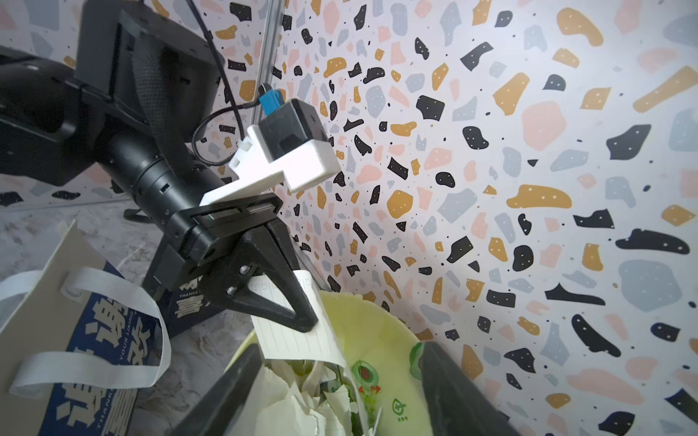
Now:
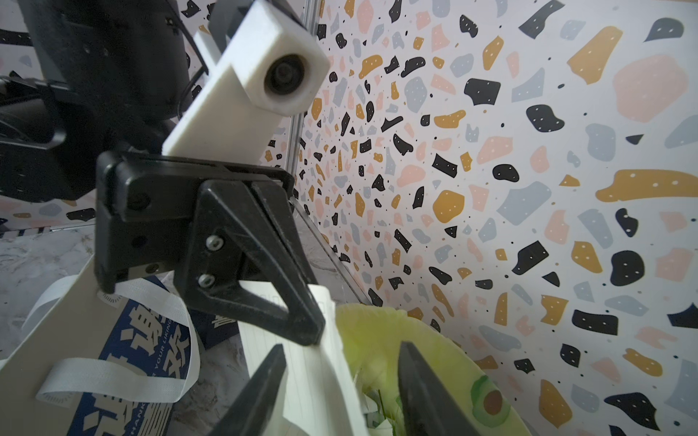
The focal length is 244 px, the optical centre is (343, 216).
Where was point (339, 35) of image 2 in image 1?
[305, 30]
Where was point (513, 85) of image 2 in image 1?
[454, 107]
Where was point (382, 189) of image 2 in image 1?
[343, 184]
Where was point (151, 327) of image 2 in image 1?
[114, 320]
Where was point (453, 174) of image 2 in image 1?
[404, 177]
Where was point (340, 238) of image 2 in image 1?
[301, 229]
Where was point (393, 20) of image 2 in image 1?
[357, 27]
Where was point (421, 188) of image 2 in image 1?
[377, 186]
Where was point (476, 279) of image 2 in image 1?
[419, 266]
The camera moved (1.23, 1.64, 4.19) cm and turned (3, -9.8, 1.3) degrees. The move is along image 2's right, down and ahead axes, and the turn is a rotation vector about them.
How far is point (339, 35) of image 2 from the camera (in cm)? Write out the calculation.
Same point in image 1: (305, 30)
Lens distortion: small, but non-square pixels can throw off triangulation
Depth ≈ 62.8 cm
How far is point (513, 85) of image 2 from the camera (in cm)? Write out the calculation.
Same point in image 1: (454, 107)
Lens distortion: small, but non-square pixels can throw off triangulation
Depth ≈ 35.9 cm
